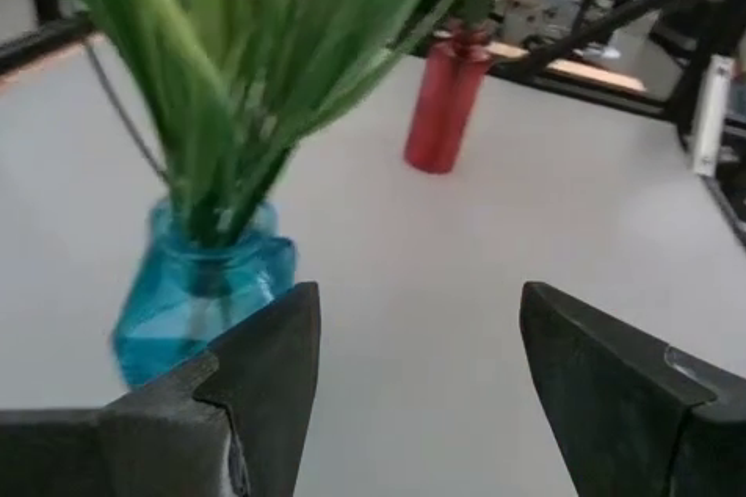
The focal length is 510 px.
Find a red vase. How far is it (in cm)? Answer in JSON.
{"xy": [458, 60], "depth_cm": 42.1}
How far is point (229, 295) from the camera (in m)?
0.19
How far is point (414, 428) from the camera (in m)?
0.28
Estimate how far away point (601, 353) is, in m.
0.07
